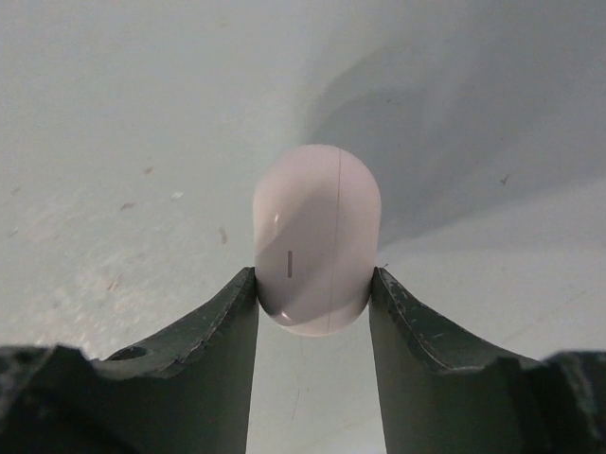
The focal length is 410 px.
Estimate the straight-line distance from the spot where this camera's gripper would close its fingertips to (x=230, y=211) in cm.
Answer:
4.0

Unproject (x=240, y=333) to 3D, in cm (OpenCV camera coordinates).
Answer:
(-1.6, 2.8, 10.6)

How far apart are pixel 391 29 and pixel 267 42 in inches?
1.53

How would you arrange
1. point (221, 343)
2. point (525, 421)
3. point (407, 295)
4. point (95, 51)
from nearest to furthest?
point (525, 421)
point (221, 343)
point (407, 295)
point (95, 51)

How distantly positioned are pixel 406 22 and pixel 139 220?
11.8 centimetres

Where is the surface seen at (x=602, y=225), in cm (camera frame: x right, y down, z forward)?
(11.4, -0.1, 15.0)

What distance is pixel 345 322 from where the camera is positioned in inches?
5.35

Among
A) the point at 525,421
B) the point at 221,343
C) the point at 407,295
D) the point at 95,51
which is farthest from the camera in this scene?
the point at 95,51

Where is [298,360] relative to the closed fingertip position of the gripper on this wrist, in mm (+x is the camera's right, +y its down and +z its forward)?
(-6, 44, 37)

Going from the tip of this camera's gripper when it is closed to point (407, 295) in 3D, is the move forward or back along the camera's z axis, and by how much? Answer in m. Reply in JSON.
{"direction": "back", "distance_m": 0.037}

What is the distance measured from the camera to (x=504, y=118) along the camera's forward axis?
0.443ft

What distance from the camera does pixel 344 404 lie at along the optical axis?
19.8cm

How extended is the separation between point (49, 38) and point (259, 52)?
67 millimetres

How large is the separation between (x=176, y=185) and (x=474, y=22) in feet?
0.374

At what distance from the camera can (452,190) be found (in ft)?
0.482

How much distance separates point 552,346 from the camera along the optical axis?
17.7cm

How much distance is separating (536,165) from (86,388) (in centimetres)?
15.0

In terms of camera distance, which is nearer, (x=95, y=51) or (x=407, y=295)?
(x=407, y=295)

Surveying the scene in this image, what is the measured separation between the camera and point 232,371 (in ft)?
0.315

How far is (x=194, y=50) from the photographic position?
0.429ft

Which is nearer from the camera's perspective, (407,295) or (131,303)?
(407,295)

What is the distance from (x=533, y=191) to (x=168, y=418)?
0.141m

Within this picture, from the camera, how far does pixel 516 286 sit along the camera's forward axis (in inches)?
6.44

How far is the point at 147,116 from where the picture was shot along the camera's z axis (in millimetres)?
141

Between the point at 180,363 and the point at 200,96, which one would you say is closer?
the point at 180,363

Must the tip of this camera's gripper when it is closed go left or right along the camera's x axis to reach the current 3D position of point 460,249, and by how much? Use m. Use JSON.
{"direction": "right", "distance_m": 0.057}

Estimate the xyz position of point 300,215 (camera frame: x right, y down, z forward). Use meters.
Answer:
(-0.001, -0.003, 0.120)
